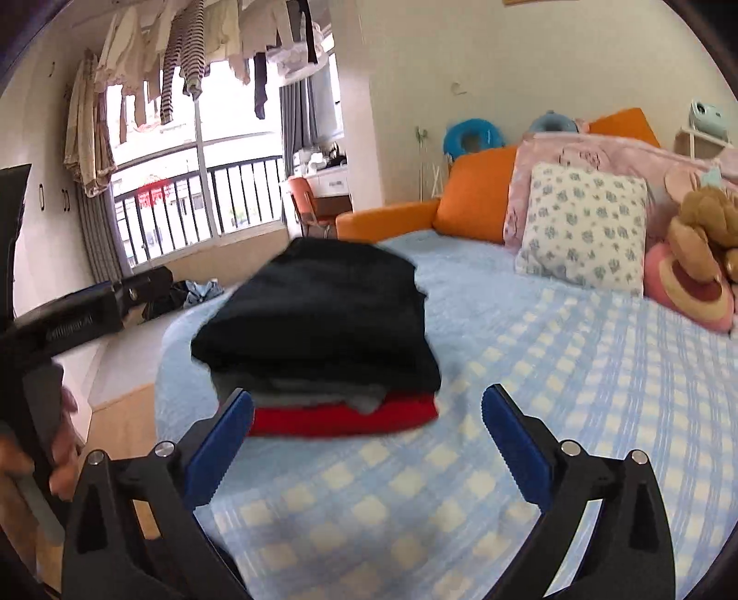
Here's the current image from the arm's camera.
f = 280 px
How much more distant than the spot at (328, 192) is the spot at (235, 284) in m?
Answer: 0.61 metres
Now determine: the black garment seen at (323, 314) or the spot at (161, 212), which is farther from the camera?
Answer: the spot at (161, 212)
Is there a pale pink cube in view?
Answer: no
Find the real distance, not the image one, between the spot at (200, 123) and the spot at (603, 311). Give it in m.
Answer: 2.86 metres
